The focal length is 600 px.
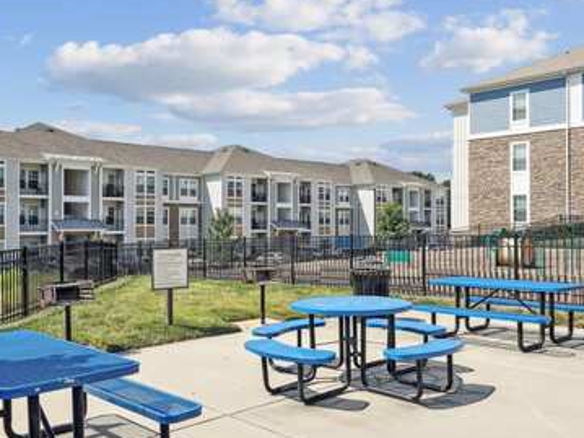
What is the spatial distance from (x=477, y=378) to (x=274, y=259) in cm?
1972

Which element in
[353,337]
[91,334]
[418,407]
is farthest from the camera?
[91,334]

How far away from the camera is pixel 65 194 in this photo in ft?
166

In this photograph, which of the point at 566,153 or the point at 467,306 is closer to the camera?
the point at 467,306

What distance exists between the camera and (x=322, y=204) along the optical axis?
70.3 m

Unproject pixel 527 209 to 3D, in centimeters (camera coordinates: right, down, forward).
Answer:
(1543, -63, 3948)

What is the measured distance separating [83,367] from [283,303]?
407 inches

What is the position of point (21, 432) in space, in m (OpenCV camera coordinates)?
(-2.51, 1.98, 5.49)

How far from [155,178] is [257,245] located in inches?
1282

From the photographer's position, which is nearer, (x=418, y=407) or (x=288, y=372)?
(x=418, y=407)

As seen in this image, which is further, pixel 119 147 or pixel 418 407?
pixel 119 147

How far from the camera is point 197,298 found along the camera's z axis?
14.4 metres

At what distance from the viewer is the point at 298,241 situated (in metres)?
23.0

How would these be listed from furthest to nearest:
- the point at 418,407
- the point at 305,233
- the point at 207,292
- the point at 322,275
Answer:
the point at 305,233, the point at 322,275, the point at 207,292, the point at 418,407

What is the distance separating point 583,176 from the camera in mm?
37098

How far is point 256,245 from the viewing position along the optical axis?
25141 millimetres

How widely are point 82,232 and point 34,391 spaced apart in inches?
1893

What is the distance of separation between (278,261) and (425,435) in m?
20.2

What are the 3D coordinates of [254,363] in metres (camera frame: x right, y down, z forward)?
(-0.53, 2.03, 8.37)

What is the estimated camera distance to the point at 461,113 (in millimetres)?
47811

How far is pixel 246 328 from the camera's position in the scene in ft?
37.3

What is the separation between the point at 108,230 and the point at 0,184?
30.1 feet

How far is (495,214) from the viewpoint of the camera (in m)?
41.2
